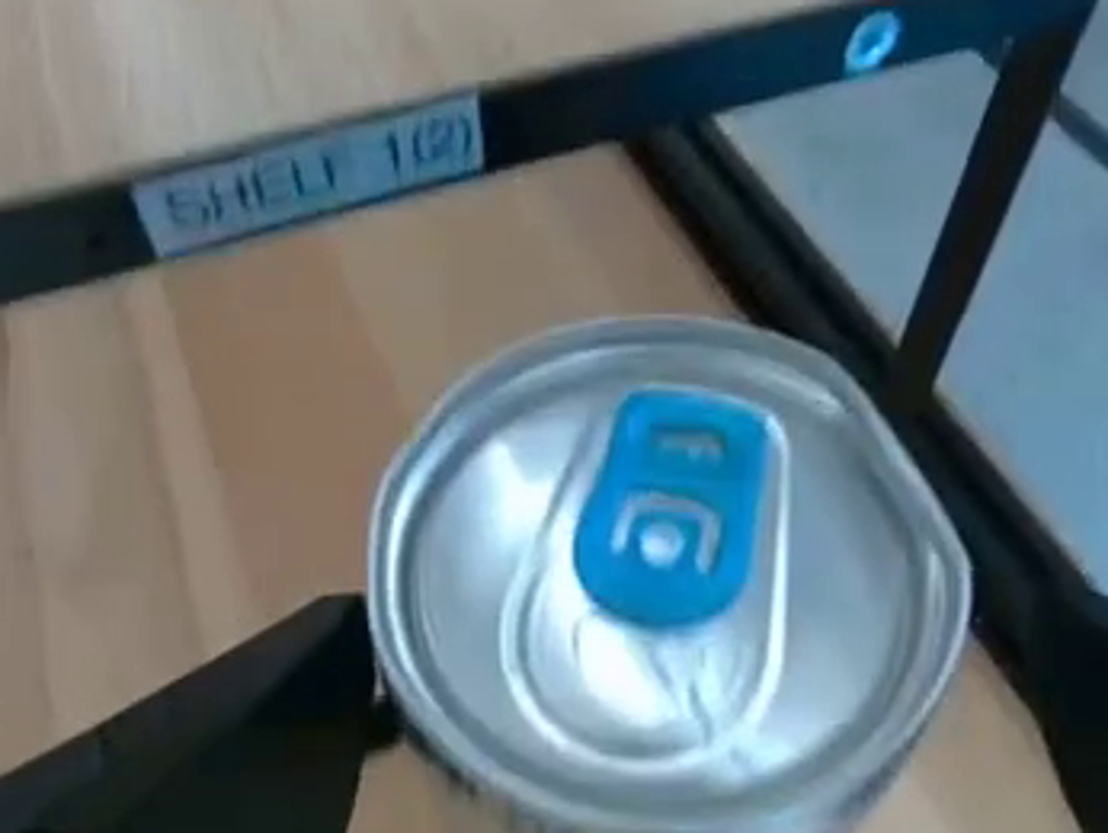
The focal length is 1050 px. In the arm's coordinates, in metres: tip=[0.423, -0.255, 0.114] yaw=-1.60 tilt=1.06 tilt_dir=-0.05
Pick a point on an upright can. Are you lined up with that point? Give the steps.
Upright can: pixel (664, 591)
Where the gripper would land, going straight down: (696, 656)
Error right in the image: about -0.005 m
Error up in the image: about -0.003 m
Image right, in the arm's axes = (cos(yaw), sin(yaw)) = (cos(-1.60), sin(-1.60)) = (-0.029, -1.000)
Image up, in the arm's axes = (-sin(yaw), cos(yaw)) = (1.000, -0.029)
Move = error right * image right + error up * image up = -0.005 * (-0.029, -1.000) + (-0.003) * (1.000, -0.029) = (-0.003, 0.005) m
Goal = tip + move = (0.423, -0.255) + (-0.003, 0.005) = (0.420, -0.250) m
Length of the move = sqrt((-0.003)^2 + 0.005^2) = 0.006 m
Lined up (within 0.02 m)? 0.006 < 0.02, so yes
